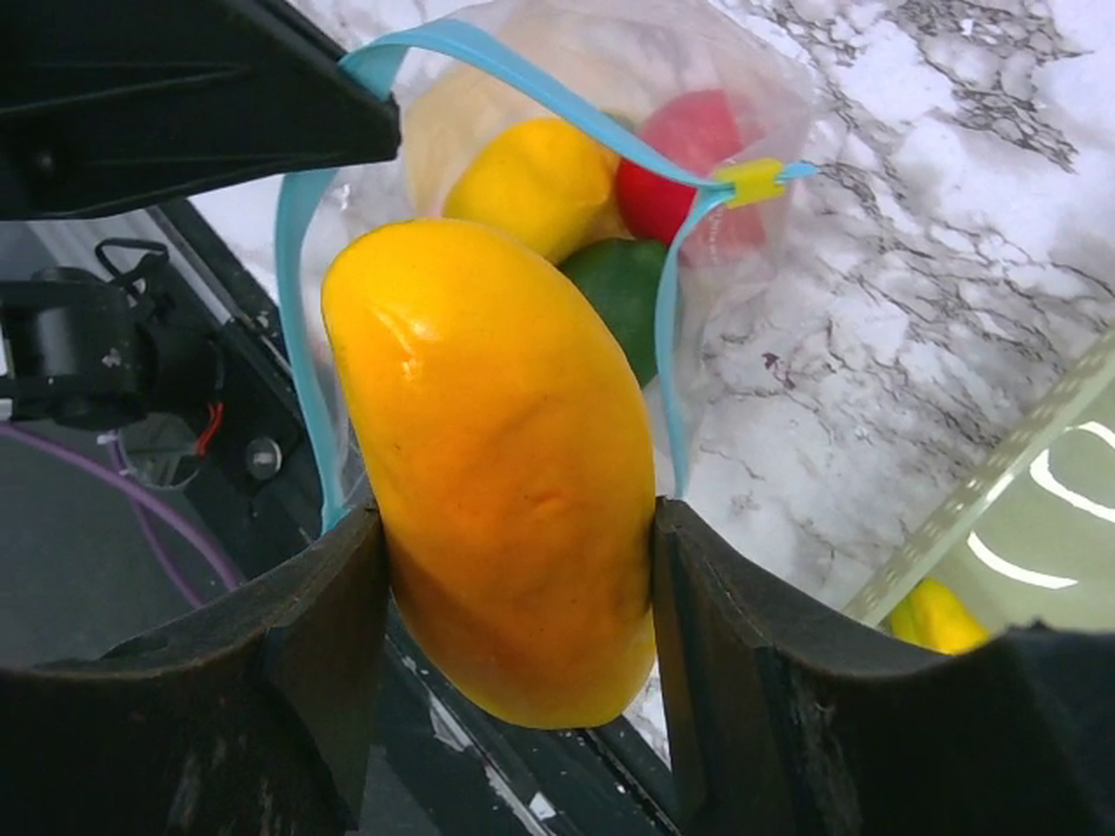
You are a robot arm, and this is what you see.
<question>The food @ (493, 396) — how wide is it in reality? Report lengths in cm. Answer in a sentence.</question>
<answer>The estimated width of the food @ (493, 396) is 5.1 cm.</answer>
